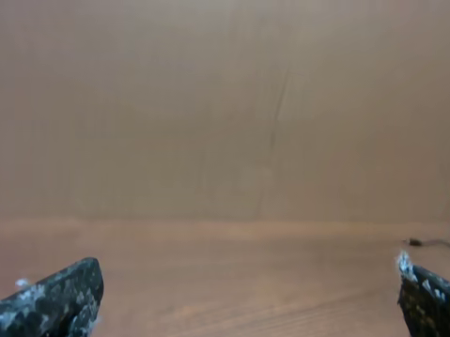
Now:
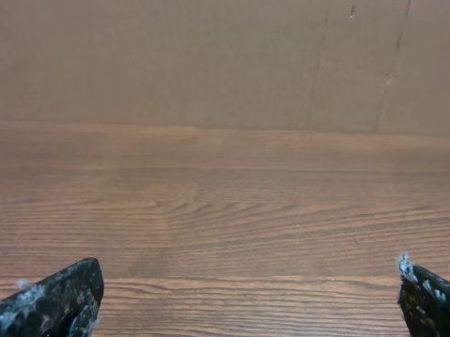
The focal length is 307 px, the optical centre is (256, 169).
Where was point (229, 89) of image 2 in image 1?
[118, 182]
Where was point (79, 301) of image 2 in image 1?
on the gripper
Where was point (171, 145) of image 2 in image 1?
[47, 244]
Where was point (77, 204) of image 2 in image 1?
out of view
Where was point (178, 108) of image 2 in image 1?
[60, 199]
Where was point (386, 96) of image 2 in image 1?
[266, 188]
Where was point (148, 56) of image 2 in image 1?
[29, 149]
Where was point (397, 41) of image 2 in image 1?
[272, 145]
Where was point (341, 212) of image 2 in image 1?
[217, 313]
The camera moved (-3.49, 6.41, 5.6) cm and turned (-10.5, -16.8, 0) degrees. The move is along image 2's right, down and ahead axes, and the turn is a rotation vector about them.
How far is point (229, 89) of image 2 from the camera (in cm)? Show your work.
Match in image 1: (118, 182)
Lens distortion: small
Corrected for the turn = (118, 182) rotated by (10.5, 16.8, 0) degrees = (216, 126)
Shift in y = 126 - 89 = 37 px
Pixels from centre = 126 - 169 = -43 px
Depth = (focal length * move down - pixels from centre * move ahead) / shift = (307 * 6.41 - (-43) * 5.6) / 37 = (1967.87 - (-240.8)) / 37 = 2208.67 / 37 = 59.7 cm
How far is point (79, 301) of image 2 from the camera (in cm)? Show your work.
Match in image 1: it moves with the camera, so can't triangulate
Depth ≈ 8.1 cm
